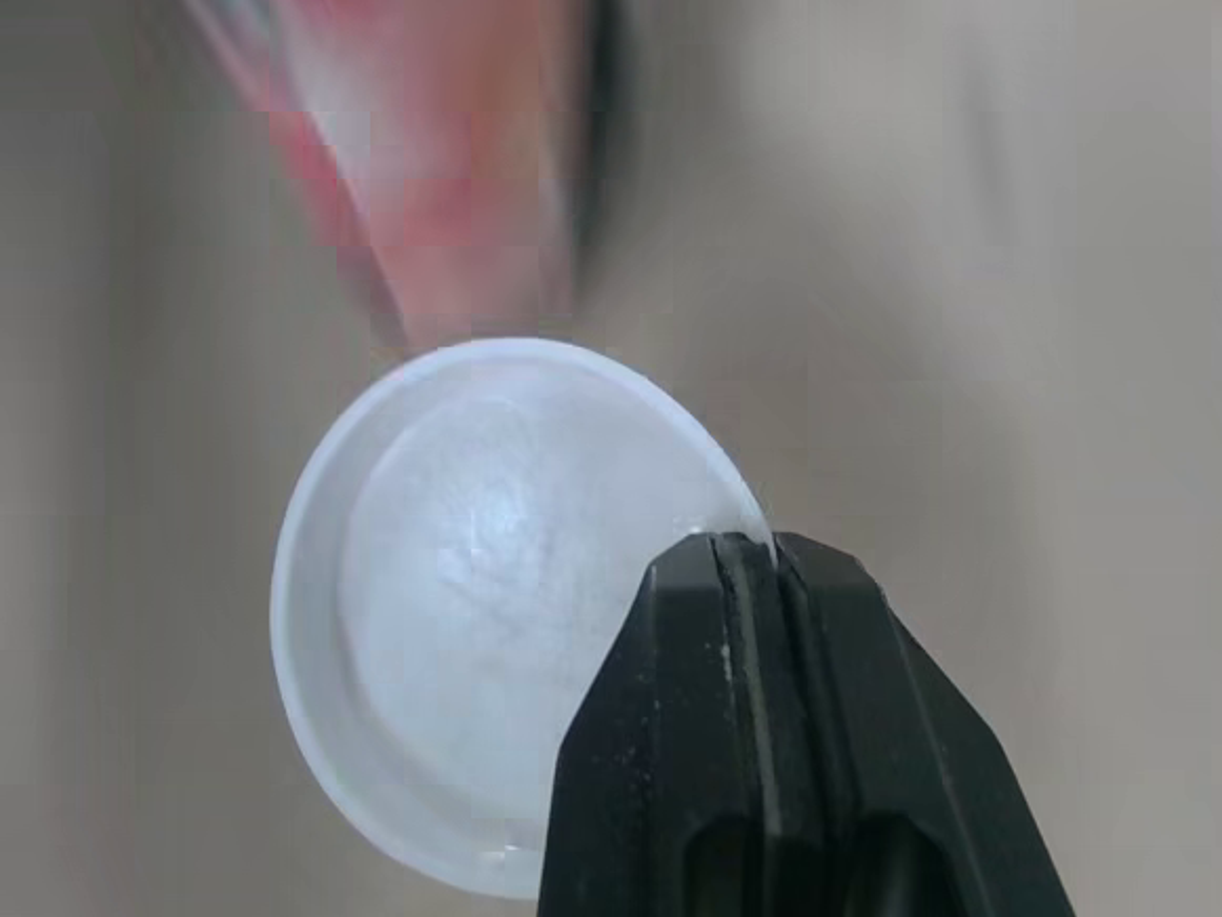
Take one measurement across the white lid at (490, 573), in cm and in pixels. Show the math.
Actual size ≈ 6.5 cm
Edges: (339, 806), (625, 368)
Size in pixels = √((625 - 339)² + (806 - 368)²) = 523 px
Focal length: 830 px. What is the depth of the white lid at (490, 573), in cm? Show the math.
Distance from the camera = focal length · actual size / size in pixels = 830 · 6.5 / 523 = 10.3 cm
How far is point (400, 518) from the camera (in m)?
0.111
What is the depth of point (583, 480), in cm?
10.9
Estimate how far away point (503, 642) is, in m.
0.107
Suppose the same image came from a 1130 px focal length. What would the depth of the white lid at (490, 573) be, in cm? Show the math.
Distance from the camera = focal length · actual size / size in pixels = 1130 · 6.5 / 523 = 14.0 cm
